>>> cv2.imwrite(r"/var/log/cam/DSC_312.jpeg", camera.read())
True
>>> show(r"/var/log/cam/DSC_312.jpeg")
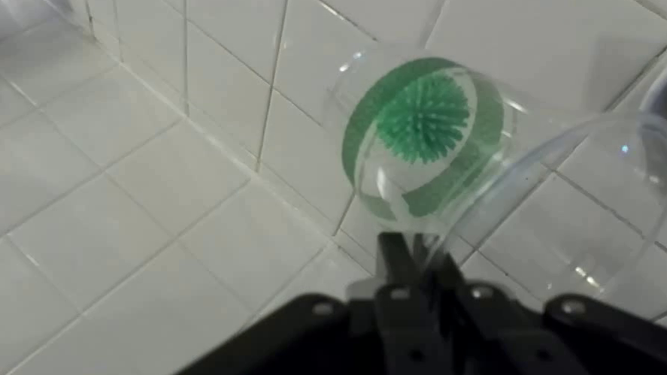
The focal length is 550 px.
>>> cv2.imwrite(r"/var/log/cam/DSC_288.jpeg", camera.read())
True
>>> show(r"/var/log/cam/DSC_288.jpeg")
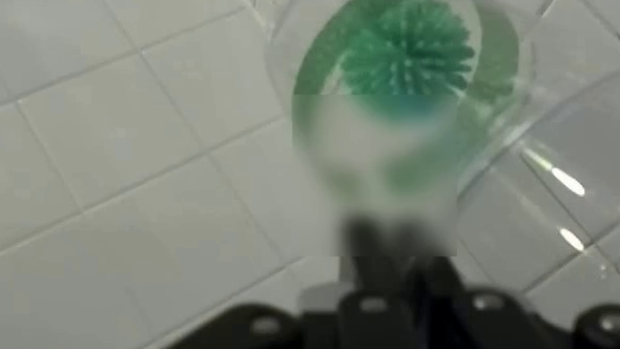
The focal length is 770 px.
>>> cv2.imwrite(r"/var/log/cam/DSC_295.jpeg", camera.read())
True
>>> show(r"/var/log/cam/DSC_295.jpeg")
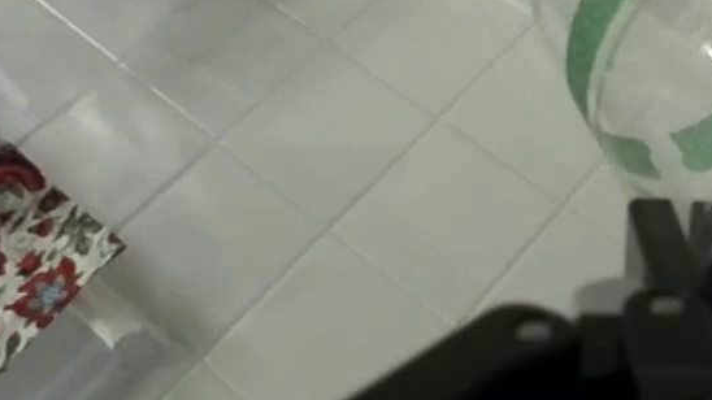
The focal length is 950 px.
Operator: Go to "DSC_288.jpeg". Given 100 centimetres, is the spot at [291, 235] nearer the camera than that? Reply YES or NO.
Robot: YES
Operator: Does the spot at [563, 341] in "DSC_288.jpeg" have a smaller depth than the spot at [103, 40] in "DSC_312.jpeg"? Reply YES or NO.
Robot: YES
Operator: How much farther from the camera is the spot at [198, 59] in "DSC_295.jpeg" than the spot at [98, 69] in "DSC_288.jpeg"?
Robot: 11.9 centimetres
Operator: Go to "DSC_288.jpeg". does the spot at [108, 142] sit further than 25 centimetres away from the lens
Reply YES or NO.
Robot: YES
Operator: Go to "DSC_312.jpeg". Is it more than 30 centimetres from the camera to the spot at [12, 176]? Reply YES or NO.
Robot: YES
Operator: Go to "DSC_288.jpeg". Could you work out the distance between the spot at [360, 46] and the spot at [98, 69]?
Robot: 49.7 centimetres
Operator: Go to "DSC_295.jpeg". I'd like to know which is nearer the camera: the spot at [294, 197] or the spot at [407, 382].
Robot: the spot at [407, 382]
